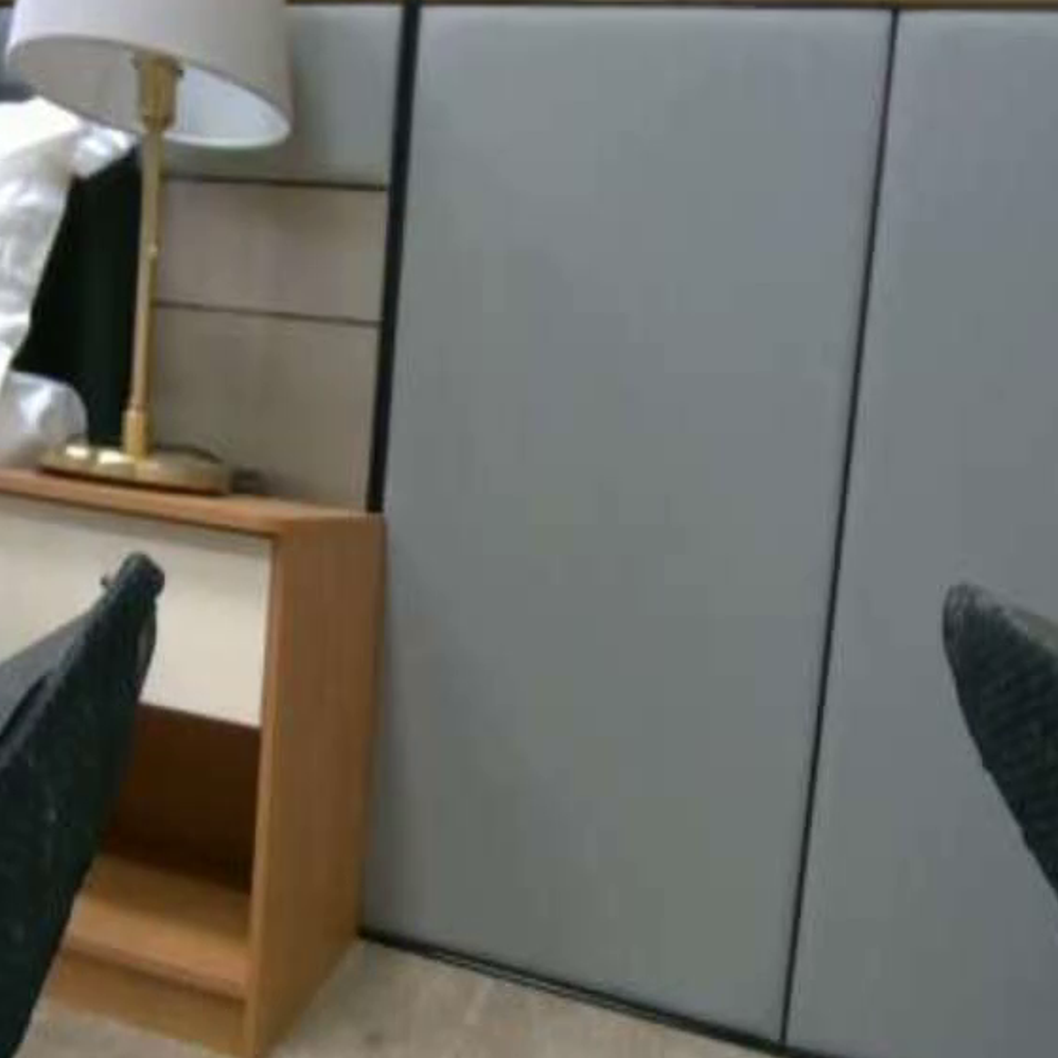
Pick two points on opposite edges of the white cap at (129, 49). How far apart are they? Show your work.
Real size ≈ 27.4 cm
Opposite edges: (8, 49), (284, 49)
Size in pixels = 284 - 8 = 276 px
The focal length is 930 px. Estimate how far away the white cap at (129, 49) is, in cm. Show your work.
Depth = focal length × real size / size in pixels = 930 × 27.4 / 276 = 92.3 cm
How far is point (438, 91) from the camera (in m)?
1.101
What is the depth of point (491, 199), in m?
1.096
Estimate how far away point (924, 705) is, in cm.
101.5
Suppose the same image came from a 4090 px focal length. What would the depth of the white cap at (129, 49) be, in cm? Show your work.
Depth = focal length × real size / size in pixels = 4090 × 27.4 / 276 = 406.0 cm
